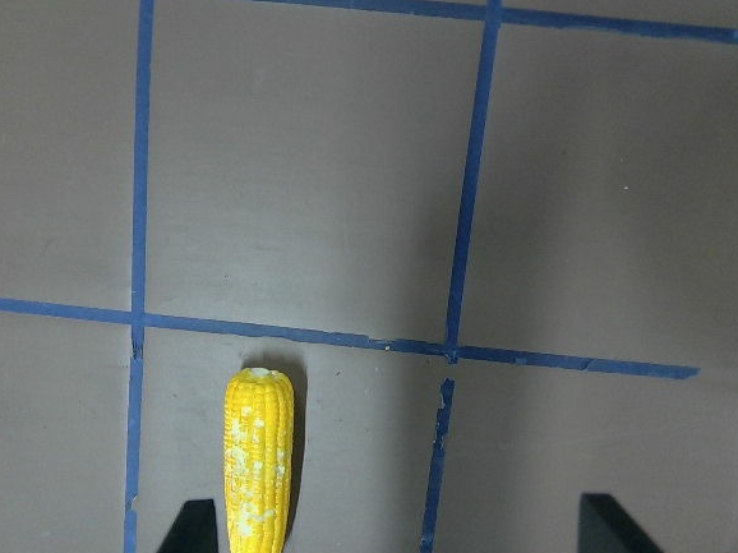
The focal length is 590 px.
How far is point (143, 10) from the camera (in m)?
0.411
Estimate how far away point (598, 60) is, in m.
0.406
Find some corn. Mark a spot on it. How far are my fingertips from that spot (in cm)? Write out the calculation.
Where the fingertips would meet: pixel (392, 511), depth ≈ 16.0 cm
Corn: pixel (259, 405), depth ≈ 40.9 cm
Forward = object depth - fingertip depth = 40.9 - 16.0 = 24.9 cm
Right of the fingertips ≈ -7.3 cm
Down from the fingertips ≈ 1.6 cm
Straight-line distance = sqrt(forward^2 + right^2 + down^2) = sqrt(24.9^2 + (-7.3)^2 + 1.6^2) = 26.0 cm
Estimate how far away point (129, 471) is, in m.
0.474
